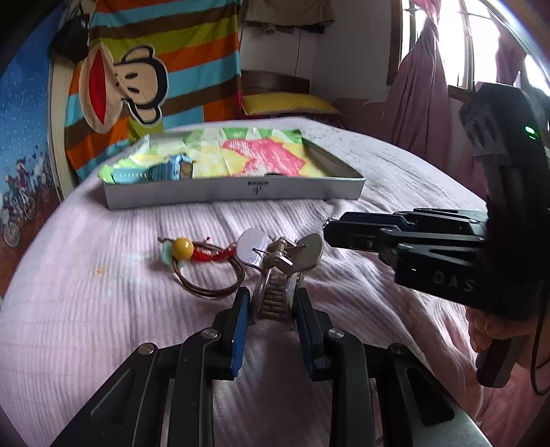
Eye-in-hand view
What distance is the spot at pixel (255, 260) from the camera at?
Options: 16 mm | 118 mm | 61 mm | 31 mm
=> 118 mm
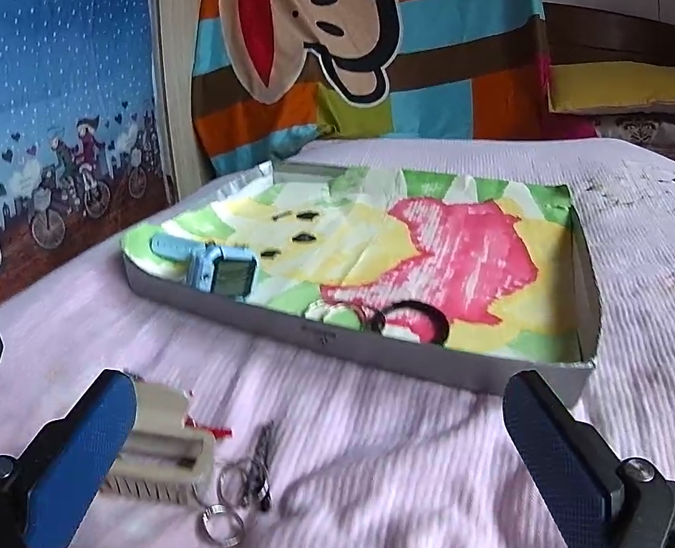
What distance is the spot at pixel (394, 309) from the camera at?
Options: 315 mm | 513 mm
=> 315 mm
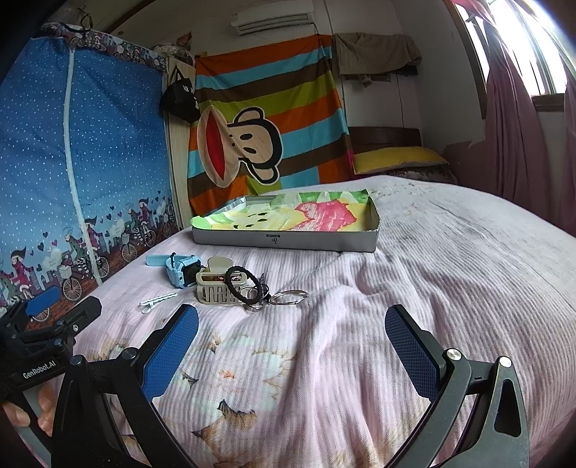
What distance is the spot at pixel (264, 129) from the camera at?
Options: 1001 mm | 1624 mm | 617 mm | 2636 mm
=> 1624 mm
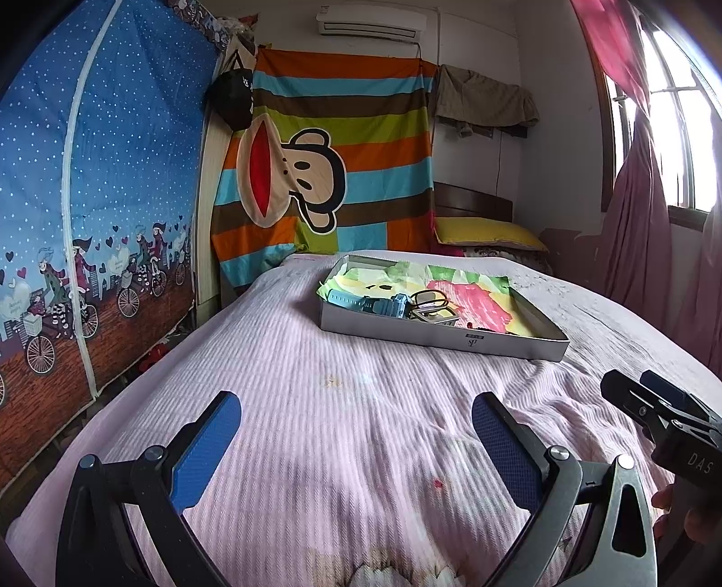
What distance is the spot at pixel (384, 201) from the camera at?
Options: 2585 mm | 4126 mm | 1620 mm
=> 1620 mm
